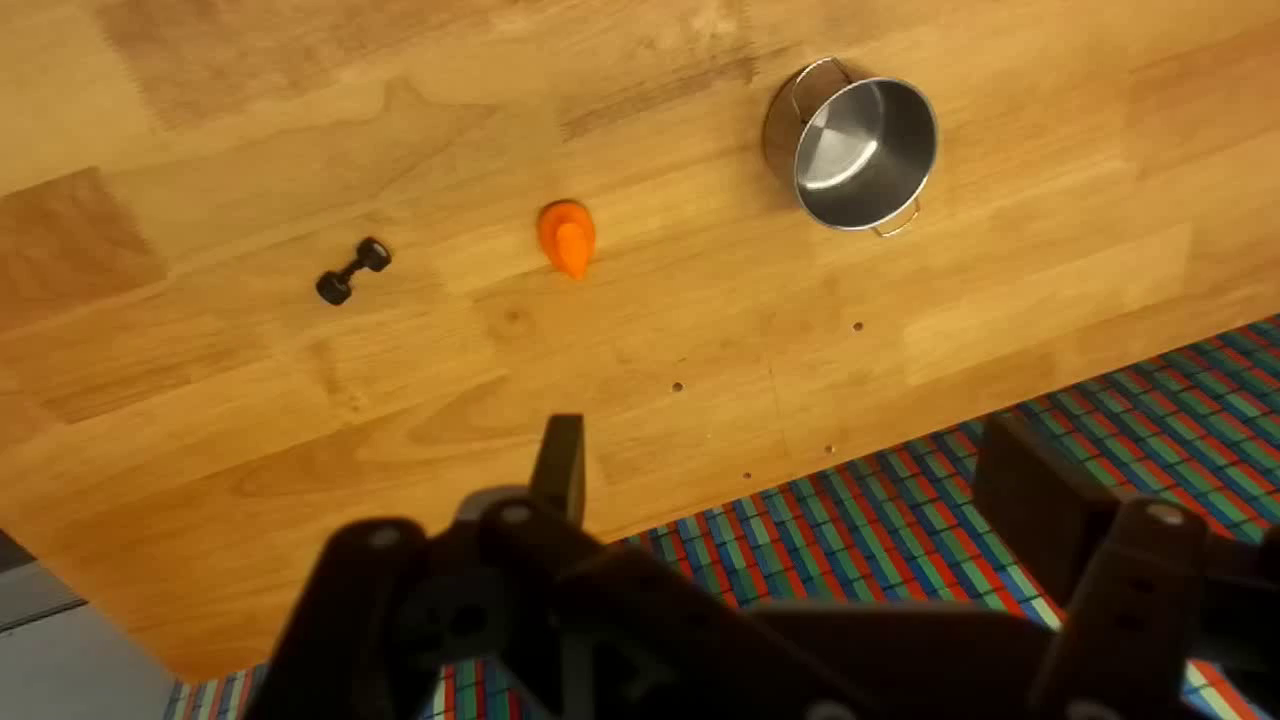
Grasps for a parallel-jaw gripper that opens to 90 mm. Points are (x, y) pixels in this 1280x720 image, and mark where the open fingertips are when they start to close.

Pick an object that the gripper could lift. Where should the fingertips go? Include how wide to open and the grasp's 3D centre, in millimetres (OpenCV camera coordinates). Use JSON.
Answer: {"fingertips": [[756, 97], [823, 141]], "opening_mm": 56, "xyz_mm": [93, -152, 460]}

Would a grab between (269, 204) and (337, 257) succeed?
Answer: No

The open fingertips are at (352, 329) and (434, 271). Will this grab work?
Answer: No

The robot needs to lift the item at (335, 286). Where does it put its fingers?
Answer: [[314, 299], [394, 233]]

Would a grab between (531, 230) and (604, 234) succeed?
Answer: Yes

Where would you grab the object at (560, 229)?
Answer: [[527, 245], [607, 224]]

